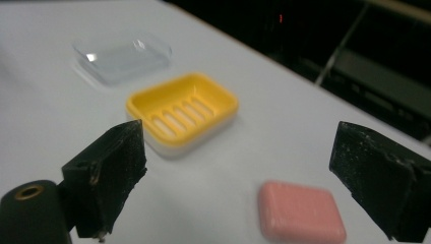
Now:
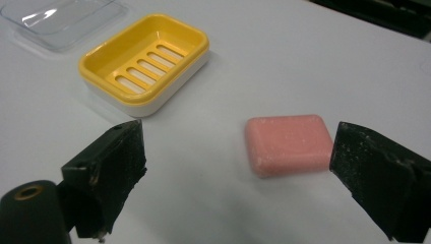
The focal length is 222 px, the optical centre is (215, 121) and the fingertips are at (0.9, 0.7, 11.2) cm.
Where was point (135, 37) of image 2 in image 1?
[177, 87]
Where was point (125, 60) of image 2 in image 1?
[164, 104]
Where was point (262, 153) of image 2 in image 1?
[276, 215]
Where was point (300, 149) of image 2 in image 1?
[311, 221]
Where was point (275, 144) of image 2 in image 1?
[288, 210]
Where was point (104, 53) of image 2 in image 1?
[148, 94]
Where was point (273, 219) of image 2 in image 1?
out of view
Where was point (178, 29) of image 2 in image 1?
[213, 90]
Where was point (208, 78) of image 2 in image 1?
[231, 137]
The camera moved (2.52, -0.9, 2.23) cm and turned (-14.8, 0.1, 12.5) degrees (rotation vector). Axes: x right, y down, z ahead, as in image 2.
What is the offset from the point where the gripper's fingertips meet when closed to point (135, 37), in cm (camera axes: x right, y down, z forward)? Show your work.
Same point in image 1: (177, 87)
Lens distortion: small
With the camera's turn undone = (177, 87) rotated by (14.8, -0.1, -12.5) degrees = (160, 35)
Parallax in x = 160 - 135 = 25 px
Pixels from centre = 160 - 215 = -55 px
Depth = (focal length * move right - pixels from centre * move ahead) / parallax = (222 * 2.52 - (-55) * 2.23) / 25 = (559.44 - (-122.65)) / 25 = 682.09 / 25 = 27.3 cm
Right of the camera ≈ -9.8 cm
Down from the camera ≈ -10.5 cm
Offset = (right, down, depth) - fingertips = (-9.8, -10.5, 27.3) - (0.9, 0.7, 11.2) = (-10.7, -11.2, 16.1) cm
Between the fingers? no
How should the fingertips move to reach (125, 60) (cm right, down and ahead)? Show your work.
Same point in image 1: (164, 104)
Lens distortion: small
With the camera's turn undone = (164, 104) rotated by (14.8, -0.1, -12.5) degrees = (152, 57)
Parallax in x = 152 - 125 = 27 px
Pixels from centre = 152 - 215 = -63 px
Depth = (focal length * move right - pixels from centre * move ahead) / parallax = (222 * 2.52 - (-63) * 2.23) / 27 = (559.44 - (-140.49)) / 27 = 699.93 / 27 = 25.9 cm
Right of the camera = (x - centre x) * depth / focal length = (125 - 215) * 25.9 / 222 = -10.5 cm
Down from the camera = (y - centre y) * depth / focal length = (60 - 121) * 25.9 / 222 = -7.1 cm
Offset = (right, down, depth) - fingertips = (-10.5, -7.1, 25.9) - (0.9, 0.7, 11.2) = (-11.4, -7.8, 14.7) cm
Between the fingers? no
